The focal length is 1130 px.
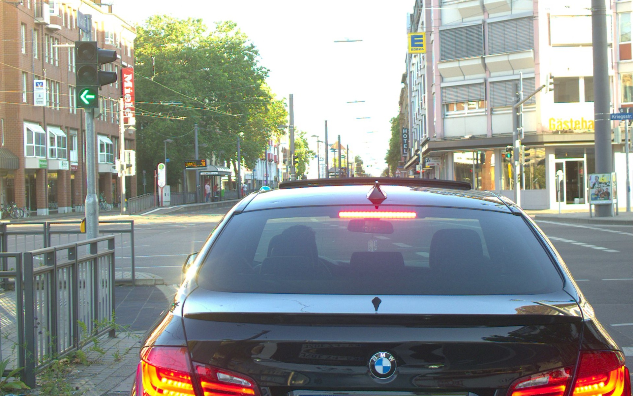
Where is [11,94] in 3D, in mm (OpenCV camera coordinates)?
(-19992, -6517, 74459)

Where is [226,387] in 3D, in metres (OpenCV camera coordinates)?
(-0.26, 0.58, 3.39)

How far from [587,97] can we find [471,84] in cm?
739

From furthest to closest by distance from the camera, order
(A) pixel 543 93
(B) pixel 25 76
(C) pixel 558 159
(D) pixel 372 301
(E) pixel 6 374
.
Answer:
(B) pixel 25 76 > (C) pixel 558 159 > (A) pixel 543 93 > (E) pixel 6 374 > (D) pixel 372 301

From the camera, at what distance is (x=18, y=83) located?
247 ft

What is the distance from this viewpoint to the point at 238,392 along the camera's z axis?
11.4 ft

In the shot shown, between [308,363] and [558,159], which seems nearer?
[308,363]

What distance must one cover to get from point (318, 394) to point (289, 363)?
15cm

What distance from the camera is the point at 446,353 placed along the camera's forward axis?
11.0 ft

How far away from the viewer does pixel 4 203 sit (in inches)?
2778

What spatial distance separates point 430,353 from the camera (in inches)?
129

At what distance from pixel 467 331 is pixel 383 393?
0.32 metres

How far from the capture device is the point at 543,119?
186ft

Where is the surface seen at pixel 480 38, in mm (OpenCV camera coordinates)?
(9497, -8827, 64630)

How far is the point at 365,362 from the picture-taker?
327 cm

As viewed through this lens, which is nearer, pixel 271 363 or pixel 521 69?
pixel 271 363

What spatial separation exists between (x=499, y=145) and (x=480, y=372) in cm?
5544

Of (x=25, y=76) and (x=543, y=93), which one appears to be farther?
(x=25, y=76)

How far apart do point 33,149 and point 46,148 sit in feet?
4.47

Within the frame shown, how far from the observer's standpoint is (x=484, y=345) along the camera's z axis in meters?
3.28

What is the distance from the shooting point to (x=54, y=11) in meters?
78.8

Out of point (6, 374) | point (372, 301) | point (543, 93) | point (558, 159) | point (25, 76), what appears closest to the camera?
point (372, 301)

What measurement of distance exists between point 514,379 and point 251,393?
79cm
